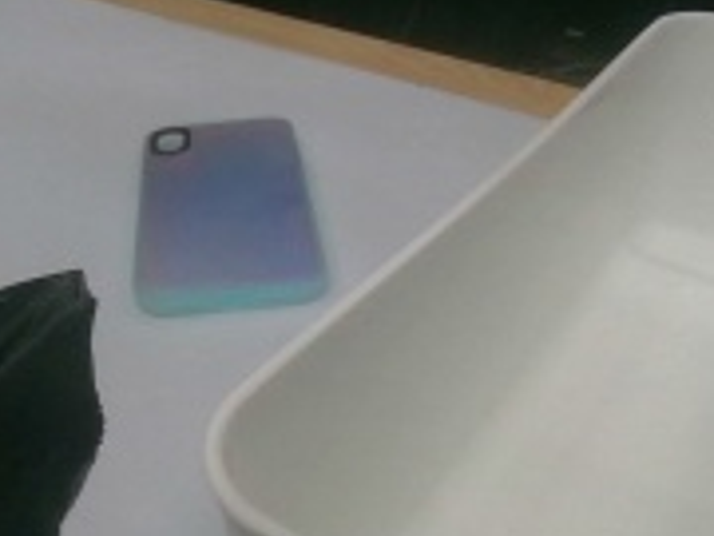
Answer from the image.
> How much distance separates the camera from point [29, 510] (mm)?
79 millimetres
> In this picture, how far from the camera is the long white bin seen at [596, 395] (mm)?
286 millimetres
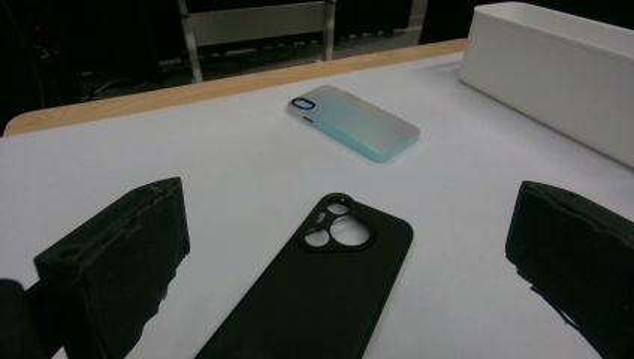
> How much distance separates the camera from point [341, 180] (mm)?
296 millimetres
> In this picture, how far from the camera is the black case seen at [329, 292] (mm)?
201 millimetres
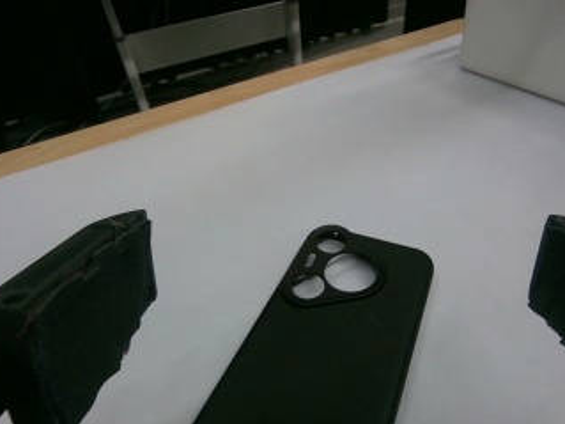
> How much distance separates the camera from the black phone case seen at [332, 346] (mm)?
181 millimetres
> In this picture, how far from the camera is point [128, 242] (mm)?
79 millimetres
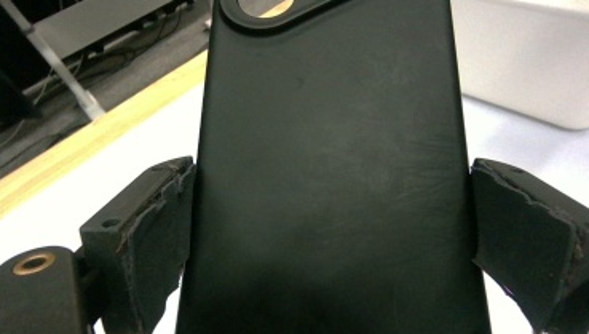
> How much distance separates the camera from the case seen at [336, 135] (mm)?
89 millimetres
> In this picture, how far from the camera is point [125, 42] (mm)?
1972 millimetres
